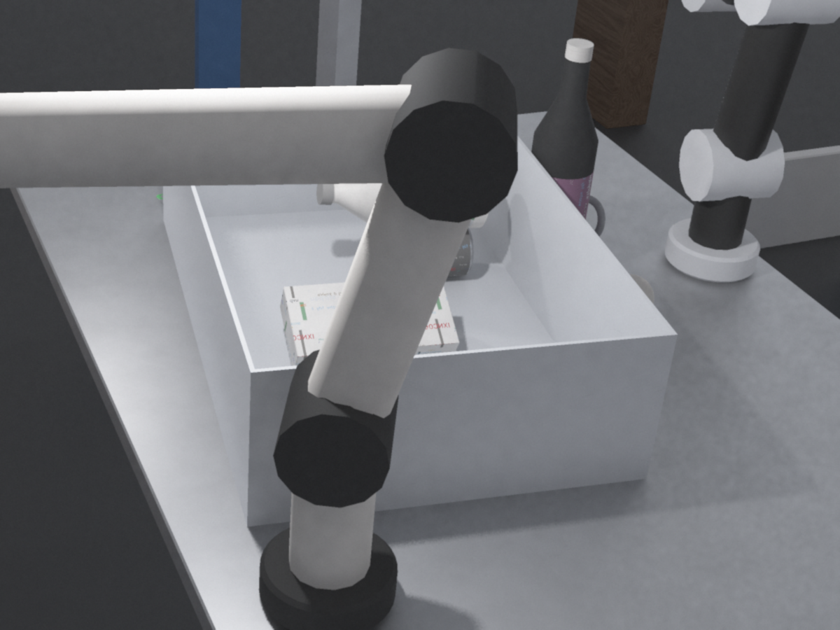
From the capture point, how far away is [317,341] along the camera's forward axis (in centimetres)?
145.0

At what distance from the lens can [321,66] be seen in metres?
3.835

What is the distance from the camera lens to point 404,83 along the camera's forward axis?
0.975m

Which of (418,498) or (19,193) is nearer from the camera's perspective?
(418,498)

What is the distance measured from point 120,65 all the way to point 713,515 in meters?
3.631

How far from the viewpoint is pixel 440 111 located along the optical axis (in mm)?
903

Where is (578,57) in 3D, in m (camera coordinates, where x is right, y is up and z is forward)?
(0.177, 0.288, 1.539)

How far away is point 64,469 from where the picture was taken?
2.757 m

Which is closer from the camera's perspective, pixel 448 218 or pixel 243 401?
pixel 448 218

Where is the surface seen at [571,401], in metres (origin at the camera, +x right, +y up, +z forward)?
(0.142, -0.081, 1.287)

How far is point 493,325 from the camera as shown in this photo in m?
1.585

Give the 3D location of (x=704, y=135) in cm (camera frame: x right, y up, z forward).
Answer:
(34.3, 21.6, 165.9)

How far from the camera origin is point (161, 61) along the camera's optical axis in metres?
4.625

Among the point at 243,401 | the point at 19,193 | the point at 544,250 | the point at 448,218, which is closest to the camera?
the point at 448,218

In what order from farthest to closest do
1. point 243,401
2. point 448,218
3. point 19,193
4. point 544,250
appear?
1. point 19,193
2. point 544,250
3. point 243,401
4. point 448,218

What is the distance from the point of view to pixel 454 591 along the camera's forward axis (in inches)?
47.50

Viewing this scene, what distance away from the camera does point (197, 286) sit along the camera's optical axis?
1.470 m

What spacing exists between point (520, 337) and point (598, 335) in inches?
5.61

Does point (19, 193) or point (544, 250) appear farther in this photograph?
point (19, 193)

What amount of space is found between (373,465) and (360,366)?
0.082 m

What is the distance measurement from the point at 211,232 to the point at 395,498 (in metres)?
0.563

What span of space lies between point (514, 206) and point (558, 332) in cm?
18.8

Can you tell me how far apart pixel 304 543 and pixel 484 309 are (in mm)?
550
